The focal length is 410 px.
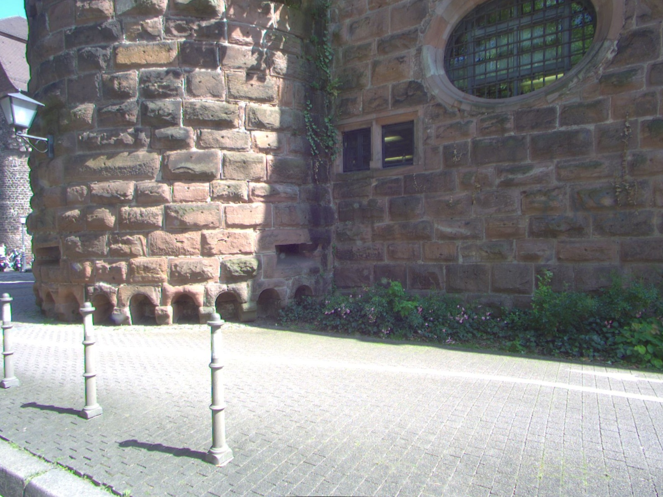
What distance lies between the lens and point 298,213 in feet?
24.4

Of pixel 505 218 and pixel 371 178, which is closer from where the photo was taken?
pixel 505 218

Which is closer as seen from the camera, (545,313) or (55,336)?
(545,313)

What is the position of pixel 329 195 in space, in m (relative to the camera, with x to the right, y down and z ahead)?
(-0.04, -1.00, 7.98)

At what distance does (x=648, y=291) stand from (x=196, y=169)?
652 centimetres

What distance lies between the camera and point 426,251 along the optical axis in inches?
285

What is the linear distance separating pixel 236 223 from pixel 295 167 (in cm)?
147

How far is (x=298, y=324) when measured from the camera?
7.25 metres

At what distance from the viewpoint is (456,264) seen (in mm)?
6948

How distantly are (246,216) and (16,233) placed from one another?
37.6m

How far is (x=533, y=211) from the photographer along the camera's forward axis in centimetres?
638

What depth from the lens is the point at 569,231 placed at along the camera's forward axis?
6.13 meters

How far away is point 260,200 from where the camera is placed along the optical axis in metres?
7.12

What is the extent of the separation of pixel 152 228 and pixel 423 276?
4.68 meters

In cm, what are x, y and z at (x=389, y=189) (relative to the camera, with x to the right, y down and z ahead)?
(106, -104, 751)

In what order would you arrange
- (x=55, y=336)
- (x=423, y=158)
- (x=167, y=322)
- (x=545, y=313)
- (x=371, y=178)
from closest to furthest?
(x=545, y=313), (x=55, y=336), (x=167, y=322), (x=423, y=158), (x=371, y=178)

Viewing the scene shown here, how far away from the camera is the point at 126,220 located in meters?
6.66

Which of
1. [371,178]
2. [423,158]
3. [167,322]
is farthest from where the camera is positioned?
[371,178]

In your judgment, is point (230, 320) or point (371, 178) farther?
point (371, 178)

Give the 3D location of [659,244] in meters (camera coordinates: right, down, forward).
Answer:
(4.45, -0.05, 5.61)

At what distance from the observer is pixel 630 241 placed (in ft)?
19.0

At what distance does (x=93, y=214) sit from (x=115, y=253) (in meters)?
0.73

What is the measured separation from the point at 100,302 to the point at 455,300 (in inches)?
242
